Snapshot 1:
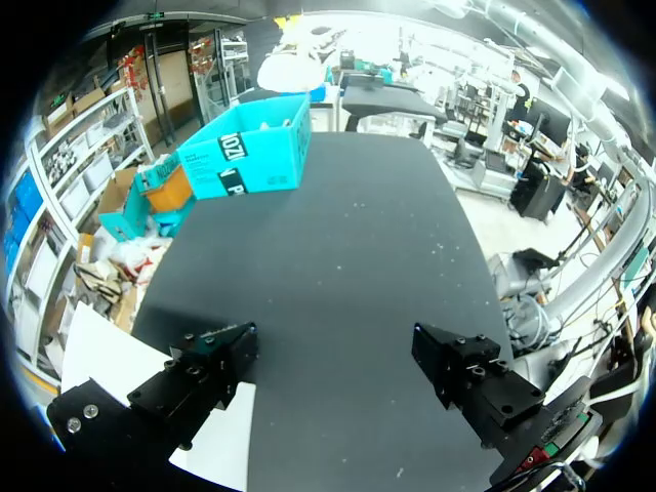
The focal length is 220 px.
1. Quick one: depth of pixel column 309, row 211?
17.4 in
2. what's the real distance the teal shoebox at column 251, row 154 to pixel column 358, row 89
64.4 in
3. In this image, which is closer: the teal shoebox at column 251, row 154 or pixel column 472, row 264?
pixel column 472, row 264
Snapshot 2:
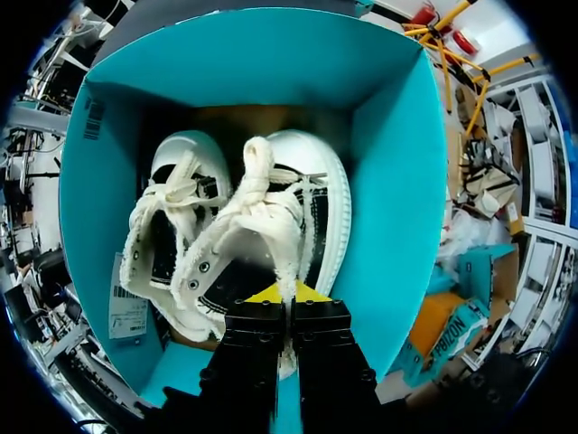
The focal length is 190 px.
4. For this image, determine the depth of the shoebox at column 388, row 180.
5.2 in
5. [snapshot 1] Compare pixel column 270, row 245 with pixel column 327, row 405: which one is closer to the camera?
pixel column 327, row 405
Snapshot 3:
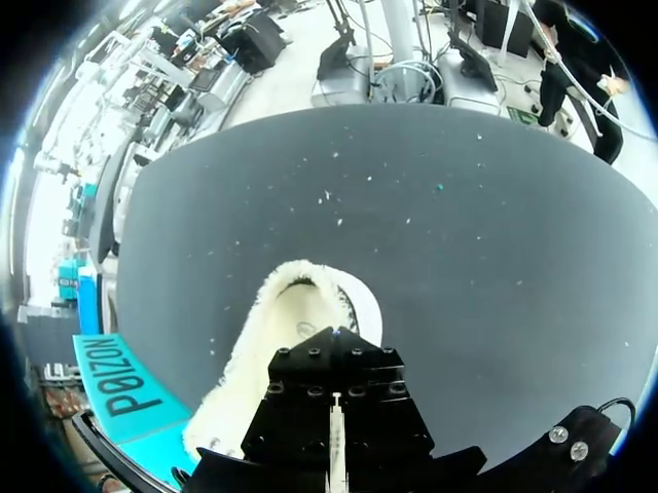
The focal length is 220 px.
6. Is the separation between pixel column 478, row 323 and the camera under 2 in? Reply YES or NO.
NO
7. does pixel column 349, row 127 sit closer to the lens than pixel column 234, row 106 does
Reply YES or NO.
YES
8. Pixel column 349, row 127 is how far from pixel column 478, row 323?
7.4 in
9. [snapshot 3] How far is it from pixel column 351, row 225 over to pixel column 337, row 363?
4.0 in
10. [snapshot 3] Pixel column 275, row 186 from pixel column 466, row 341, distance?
7.8 in
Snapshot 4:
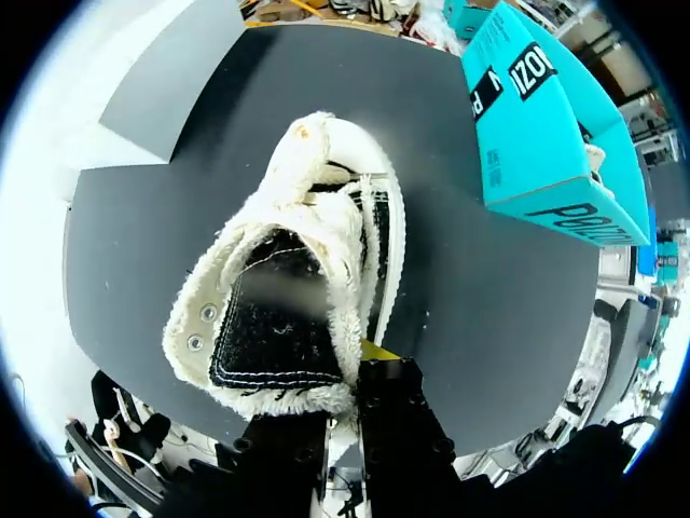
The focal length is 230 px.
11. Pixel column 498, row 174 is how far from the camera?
7.9 in
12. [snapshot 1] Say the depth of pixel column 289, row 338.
11.1 in
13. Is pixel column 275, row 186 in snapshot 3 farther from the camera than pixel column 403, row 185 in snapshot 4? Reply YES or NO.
NO
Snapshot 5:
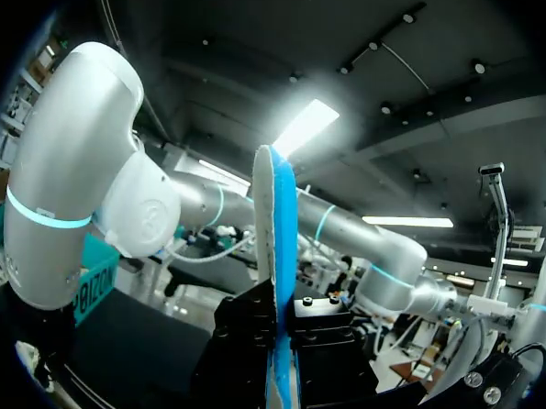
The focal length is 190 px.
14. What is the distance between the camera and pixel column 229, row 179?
197.8 in
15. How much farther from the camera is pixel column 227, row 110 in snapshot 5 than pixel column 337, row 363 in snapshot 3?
122.7 in
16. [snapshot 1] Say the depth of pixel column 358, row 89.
57.9 in
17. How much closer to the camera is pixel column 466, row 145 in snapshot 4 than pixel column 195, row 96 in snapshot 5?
112.7 in
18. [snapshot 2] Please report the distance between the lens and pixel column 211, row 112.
8.0 in
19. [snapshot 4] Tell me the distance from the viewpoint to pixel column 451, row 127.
9.3 in
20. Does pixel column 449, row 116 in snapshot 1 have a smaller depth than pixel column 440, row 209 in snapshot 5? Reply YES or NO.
YES
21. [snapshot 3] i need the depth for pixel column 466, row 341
4.8 in
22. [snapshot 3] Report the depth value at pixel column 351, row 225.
6.2 in
